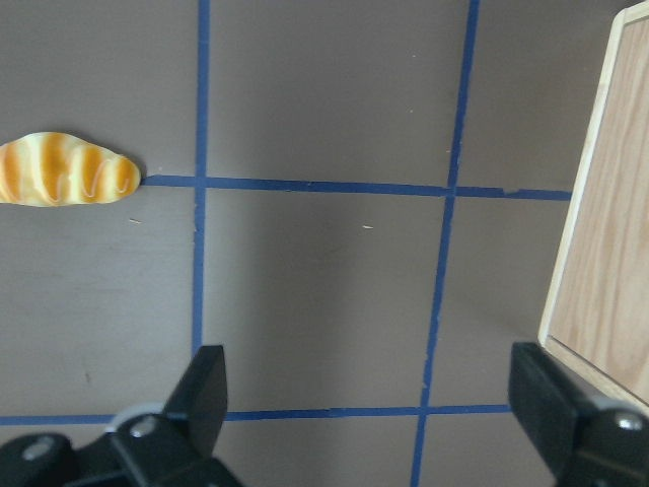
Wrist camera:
Q: Given the spot at pixel (4, 276) and the spot at pixel (546, 344), return the one farther from the camera.
A: I think the spot at pixel (546, 344).
Q: depth check: the spot at pixel (292, 395) vs the spot at pixel (333, 59), which is farther
A: The spot at pixel (292, 395) is farther.
Q: is the spot at pixel (471, 395) behind the spot at pixel (356, 16) depth-wise
A: Yes.
Q: What distance is the spot at pixel (605, 131) from the camera at?
A: About 44.2 centimeters.
Q: How far is the spot at pixel (4, 276) from the spot at pixel (292, 395)?
A: Somewhere around 29.4 centimeters.
